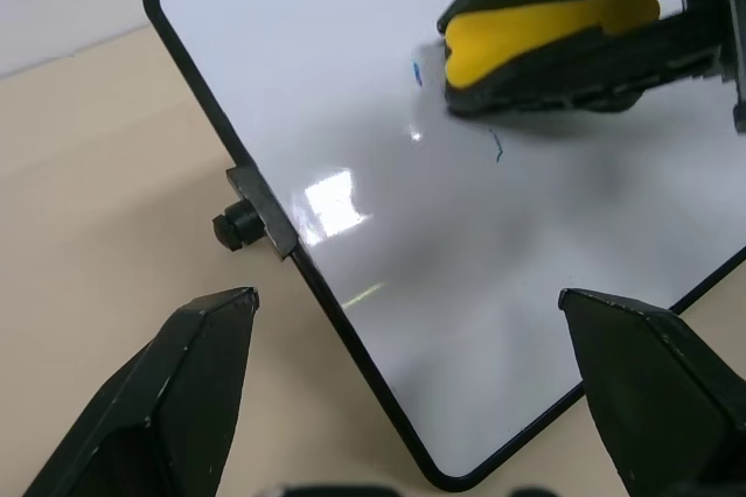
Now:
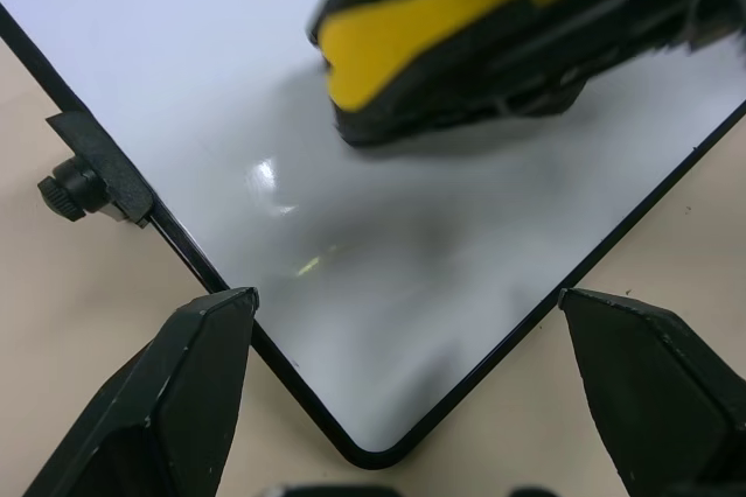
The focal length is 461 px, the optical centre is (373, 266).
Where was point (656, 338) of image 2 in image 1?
on the gripper
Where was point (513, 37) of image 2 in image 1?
moved
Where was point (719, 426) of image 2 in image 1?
on the gripper
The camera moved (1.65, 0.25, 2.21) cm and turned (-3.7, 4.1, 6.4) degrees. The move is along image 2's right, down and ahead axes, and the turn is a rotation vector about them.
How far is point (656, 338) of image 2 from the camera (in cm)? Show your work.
Same point in image 1: it moves with the camera, so can't triangulate
Depth ≈ 7.3 cm
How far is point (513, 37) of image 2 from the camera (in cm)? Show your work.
Same point in image 1: it moved, so can't triangulate
Depth ≈ 8.8 cm
